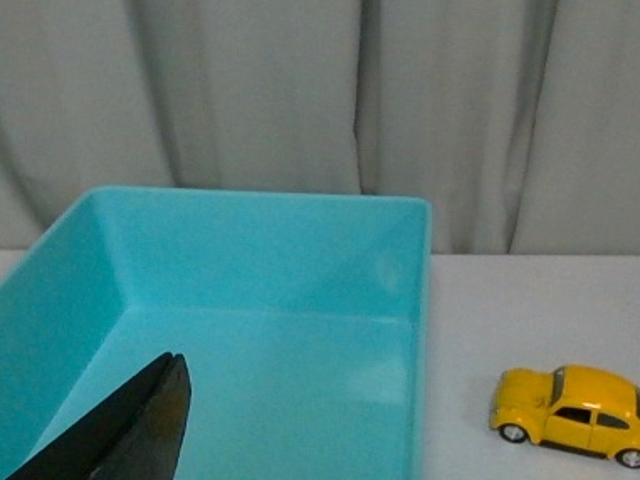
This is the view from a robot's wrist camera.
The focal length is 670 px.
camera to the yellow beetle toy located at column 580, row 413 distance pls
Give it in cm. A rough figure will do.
Roughly 37cm.

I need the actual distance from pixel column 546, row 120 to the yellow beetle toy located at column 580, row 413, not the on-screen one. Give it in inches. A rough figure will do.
I get 8in.

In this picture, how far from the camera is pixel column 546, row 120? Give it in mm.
It's about 474mm away.

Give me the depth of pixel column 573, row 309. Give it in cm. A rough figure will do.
It's roughly 50cm from the lens.

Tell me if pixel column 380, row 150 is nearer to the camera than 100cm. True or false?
True.

